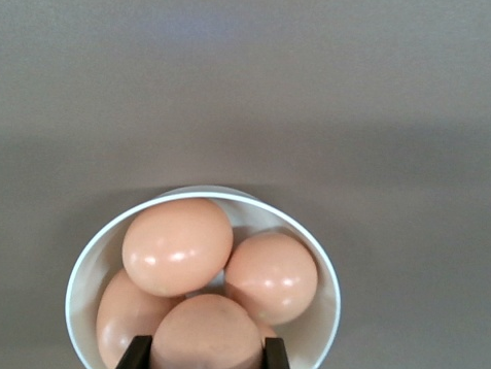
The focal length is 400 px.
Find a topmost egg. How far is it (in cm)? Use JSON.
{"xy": [177, 242], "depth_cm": 15.6}
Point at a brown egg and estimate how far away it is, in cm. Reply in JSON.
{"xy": [207, 354], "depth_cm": 13.7}
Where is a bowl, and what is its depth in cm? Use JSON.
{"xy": [310, 333], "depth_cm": 19.0}
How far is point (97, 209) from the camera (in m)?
0.200
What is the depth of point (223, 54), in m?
0.177
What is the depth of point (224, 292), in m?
0.184
